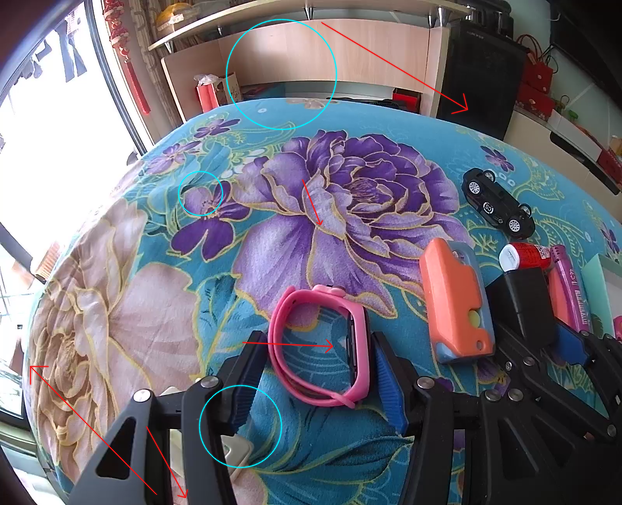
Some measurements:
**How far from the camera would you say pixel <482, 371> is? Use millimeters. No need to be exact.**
roughly 103 millimetres

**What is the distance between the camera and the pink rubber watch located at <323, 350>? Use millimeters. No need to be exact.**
roughly 118 millimetres

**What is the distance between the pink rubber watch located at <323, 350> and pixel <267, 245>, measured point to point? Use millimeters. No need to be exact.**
roughly 78 millimetres

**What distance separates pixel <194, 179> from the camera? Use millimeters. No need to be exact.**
roughly 198 millimetres

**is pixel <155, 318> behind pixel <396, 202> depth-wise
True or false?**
false

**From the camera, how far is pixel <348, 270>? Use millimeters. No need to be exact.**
roughly 142 millimetres

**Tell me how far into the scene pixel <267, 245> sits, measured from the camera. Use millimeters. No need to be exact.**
roughly 155 millimetres

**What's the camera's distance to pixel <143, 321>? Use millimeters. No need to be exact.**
roughly 130 millimetres

